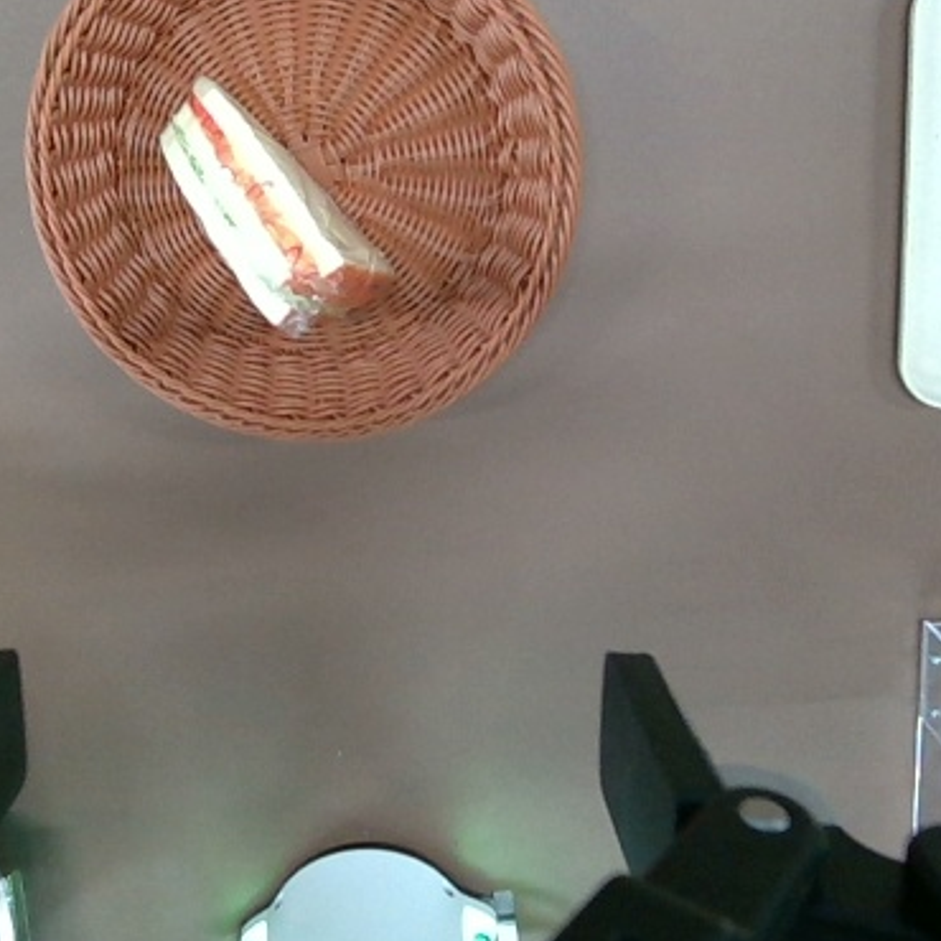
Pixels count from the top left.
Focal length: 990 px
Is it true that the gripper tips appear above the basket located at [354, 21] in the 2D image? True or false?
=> false
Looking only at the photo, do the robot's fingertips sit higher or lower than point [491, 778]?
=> higher
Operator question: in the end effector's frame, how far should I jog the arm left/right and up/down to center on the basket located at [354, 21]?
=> left 0.7 centimetres, up 16.7 centimetres
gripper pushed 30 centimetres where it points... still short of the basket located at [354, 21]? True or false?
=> true
